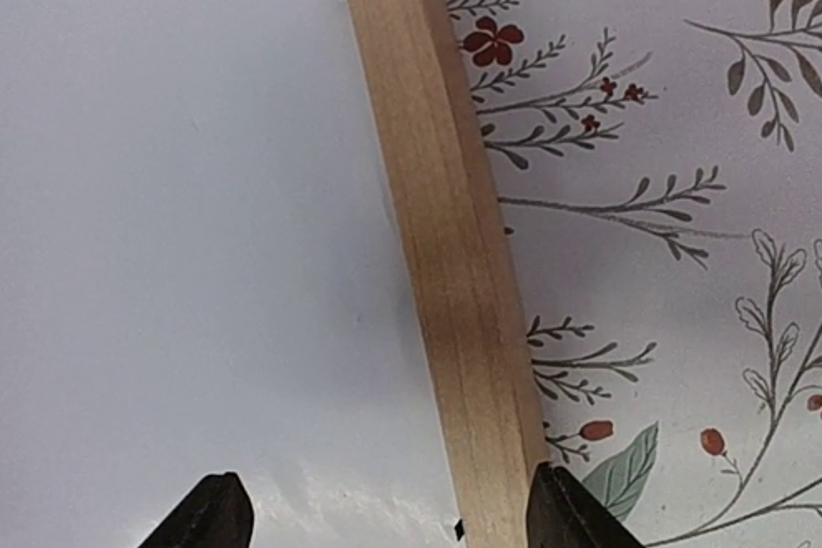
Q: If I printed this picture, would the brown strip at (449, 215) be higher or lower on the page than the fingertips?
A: higher
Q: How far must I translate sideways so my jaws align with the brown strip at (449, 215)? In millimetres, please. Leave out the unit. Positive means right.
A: 14
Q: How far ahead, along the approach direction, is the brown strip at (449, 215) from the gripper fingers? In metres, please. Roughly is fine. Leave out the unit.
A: 0.04
